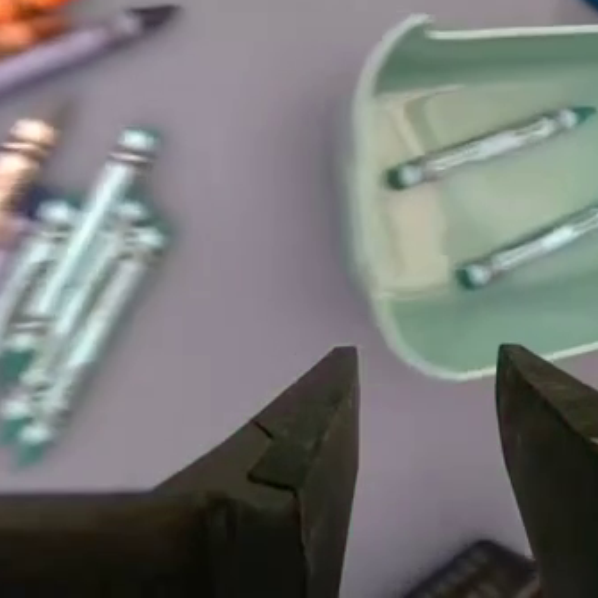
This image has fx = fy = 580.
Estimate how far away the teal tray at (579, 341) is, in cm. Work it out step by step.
Actual size ≈ 10.8 cm
Opposite edges: (563, 27), (574, 354)
Apparent size = √((574 - 563)² + (354 - 27)²) = 327 px
Distance = focal length × actual size / apparent size = 580 × 10.8 / 327 = 19.2 cm
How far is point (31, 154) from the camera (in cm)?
17.5
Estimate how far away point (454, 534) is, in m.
0.254
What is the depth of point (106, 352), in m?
0.195
